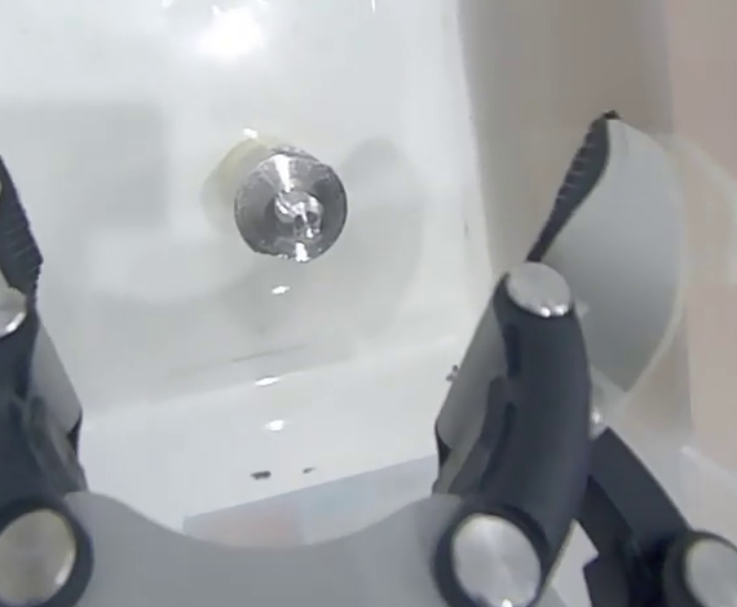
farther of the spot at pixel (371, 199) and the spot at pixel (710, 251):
spot at pixel (371, 199)
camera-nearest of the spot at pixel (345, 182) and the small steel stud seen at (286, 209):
small steel stud seen at (286, 209)
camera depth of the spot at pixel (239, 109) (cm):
16.7
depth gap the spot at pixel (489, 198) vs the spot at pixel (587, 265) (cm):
9.6
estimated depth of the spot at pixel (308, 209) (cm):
13.4
